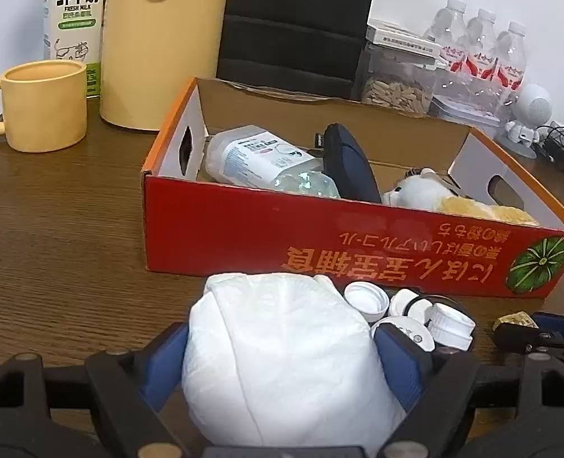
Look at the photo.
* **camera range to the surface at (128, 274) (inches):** 10.1
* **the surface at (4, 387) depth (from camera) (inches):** 3.0
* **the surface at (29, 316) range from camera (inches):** 8.3
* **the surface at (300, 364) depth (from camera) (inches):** 4.7
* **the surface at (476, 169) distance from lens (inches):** 17.1
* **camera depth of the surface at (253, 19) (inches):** 20.4
